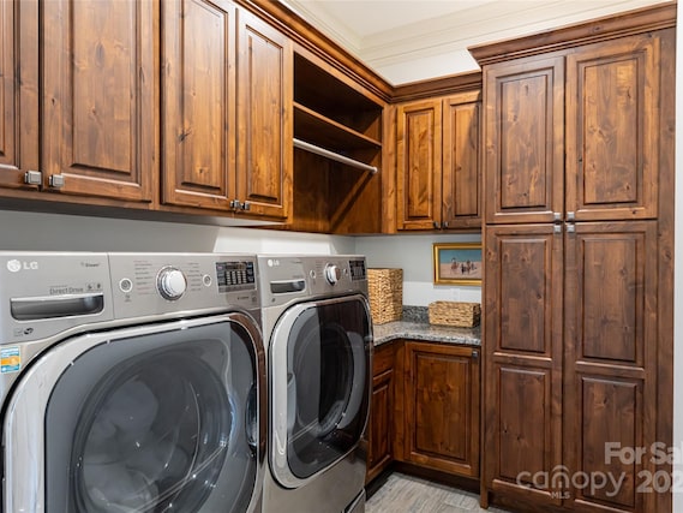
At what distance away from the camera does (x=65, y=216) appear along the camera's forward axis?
1.58 metres

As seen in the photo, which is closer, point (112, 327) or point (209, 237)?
point (112, 327)

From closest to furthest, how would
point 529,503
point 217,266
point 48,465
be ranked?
point 48,465, point 217,266, point 529,503

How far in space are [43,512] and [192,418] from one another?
0.40 meters

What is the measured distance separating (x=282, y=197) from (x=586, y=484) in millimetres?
2134

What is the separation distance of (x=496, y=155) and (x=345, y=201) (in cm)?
112

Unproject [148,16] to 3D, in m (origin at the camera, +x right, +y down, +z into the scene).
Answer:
(-0.65, -0.80, 1.42)

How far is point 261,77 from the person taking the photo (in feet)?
6.23

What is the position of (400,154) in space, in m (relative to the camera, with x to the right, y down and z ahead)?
(0.42, -0.73, 3.00)

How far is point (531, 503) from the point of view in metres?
2.36

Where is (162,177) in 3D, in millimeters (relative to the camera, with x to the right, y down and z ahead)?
(-629, -279, 1488)

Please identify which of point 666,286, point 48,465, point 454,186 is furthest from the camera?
point 454,186

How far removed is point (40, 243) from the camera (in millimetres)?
1506

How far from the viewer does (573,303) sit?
220 centimetres

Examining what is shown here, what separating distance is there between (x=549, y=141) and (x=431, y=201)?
837 millimetres

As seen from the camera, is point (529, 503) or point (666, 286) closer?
point (666, 286)

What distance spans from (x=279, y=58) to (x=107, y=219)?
107cm

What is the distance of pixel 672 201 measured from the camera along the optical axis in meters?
1.99

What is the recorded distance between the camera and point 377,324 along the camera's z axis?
2.98m

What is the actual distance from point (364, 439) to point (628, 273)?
5.05 ft

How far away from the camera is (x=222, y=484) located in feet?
4.15

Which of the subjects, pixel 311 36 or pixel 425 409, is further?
pixel 425 409

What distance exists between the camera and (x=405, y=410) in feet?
8.87
